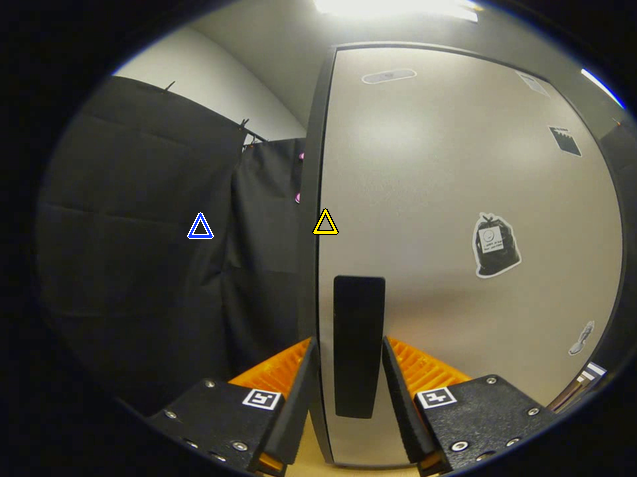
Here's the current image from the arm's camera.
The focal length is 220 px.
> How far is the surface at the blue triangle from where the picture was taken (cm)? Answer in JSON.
{"estimate_cm": 96.3}
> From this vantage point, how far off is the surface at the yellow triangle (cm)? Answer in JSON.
{"estimate_cm": 18.1}
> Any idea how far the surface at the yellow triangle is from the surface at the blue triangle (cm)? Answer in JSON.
{"estimate_cm": 99.2}
